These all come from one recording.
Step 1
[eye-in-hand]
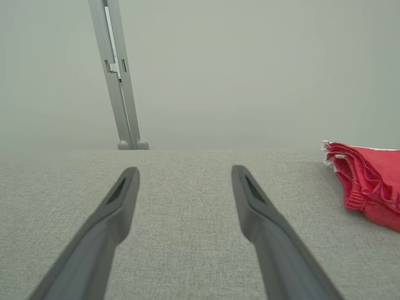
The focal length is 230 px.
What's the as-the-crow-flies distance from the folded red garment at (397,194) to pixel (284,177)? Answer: ~133mm
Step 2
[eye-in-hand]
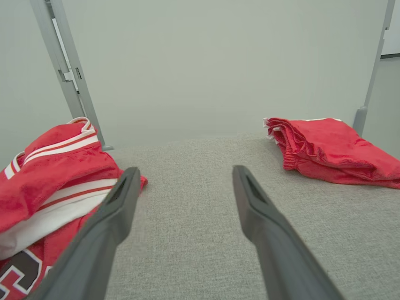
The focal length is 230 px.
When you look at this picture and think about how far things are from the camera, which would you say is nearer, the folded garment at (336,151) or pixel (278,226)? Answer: Pixel (278,226)
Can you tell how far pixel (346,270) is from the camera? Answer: ~210mm
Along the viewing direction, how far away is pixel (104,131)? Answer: ~756mm
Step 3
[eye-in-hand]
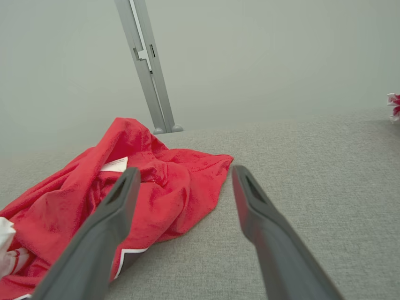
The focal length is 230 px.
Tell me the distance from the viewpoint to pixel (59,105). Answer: ~764mm
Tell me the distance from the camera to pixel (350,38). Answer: ~638mm
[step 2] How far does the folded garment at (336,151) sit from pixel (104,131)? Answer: ~666mm
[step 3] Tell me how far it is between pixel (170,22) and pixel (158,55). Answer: ~96mm
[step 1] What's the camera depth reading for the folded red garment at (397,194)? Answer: ~245mm
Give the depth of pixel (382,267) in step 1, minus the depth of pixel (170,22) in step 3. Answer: -402mm
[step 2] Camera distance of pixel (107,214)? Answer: ~78mm
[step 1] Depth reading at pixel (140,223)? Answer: ~265mm
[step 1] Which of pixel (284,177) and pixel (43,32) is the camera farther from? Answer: Pixel (43,32)
